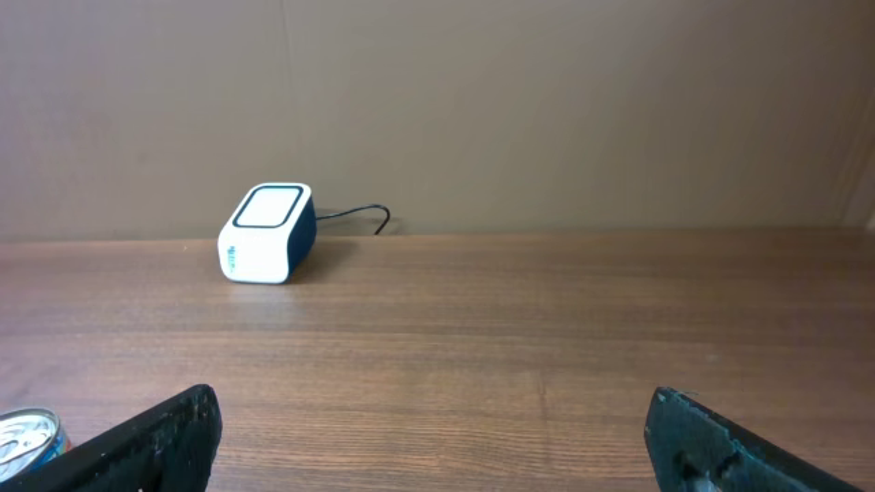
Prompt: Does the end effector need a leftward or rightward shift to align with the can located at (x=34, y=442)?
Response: left

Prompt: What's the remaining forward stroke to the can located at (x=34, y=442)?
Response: 13.6 cm

